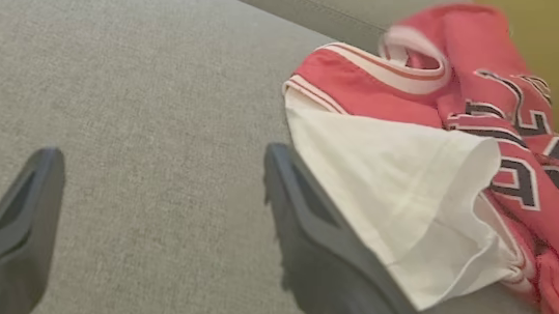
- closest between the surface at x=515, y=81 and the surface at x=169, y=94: the surface at x=169, y=94
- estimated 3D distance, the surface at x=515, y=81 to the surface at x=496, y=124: 48 mm
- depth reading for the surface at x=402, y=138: 275 mm
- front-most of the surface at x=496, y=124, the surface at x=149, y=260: the surface at x=149, y=260
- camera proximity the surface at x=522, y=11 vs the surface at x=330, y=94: the surface at x=330, y=94
